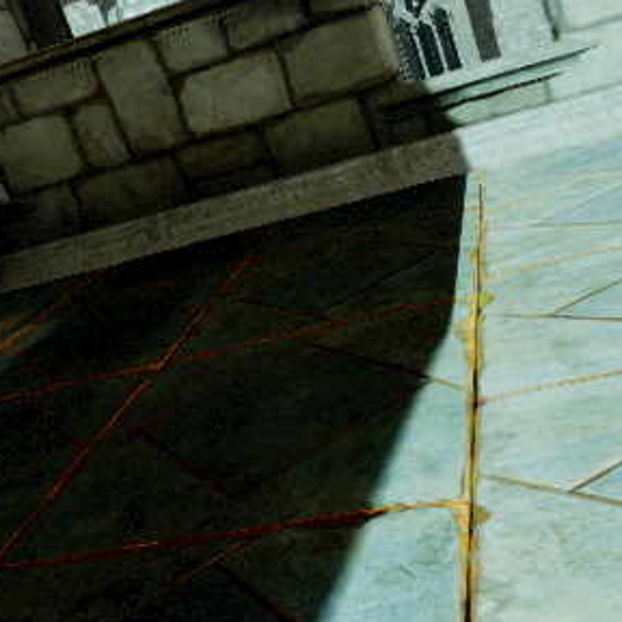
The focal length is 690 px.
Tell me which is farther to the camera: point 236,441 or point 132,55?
point 132,55

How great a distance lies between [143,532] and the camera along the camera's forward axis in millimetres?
1670

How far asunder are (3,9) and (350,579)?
614 cm

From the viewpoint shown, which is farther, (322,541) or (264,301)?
(264,301)

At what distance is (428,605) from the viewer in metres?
1.19

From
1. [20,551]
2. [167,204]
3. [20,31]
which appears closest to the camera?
[20,551]

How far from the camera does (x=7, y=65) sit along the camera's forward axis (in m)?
4.05

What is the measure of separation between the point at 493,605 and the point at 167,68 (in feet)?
11.2

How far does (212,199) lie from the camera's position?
13.2 ft

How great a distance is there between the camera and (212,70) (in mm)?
3766

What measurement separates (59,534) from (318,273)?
1.34 m

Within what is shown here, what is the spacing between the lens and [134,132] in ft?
13.3

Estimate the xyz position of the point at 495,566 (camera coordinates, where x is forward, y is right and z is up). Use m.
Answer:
(1.21, 0.31, -0.41)

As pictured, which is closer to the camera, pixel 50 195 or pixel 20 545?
pixel 20 545

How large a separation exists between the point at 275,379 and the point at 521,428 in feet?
2.69

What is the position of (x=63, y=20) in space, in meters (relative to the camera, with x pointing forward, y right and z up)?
(6.36, -2.32, 2.75)

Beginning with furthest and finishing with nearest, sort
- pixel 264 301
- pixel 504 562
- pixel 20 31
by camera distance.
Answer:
pixel 20 31
pixel 264 301
pixel 504 562

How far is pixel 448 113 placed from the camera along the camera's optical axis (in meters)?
3.55

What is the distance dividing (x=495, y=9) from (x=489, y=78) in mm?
28098

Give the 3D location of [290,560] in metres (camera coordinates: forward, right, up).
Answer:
(1.41, -0.03, -0.45)

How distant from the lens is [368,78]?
357 cm

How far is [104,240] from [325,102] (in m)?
1.59

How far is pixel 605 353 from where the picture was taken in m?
1.60
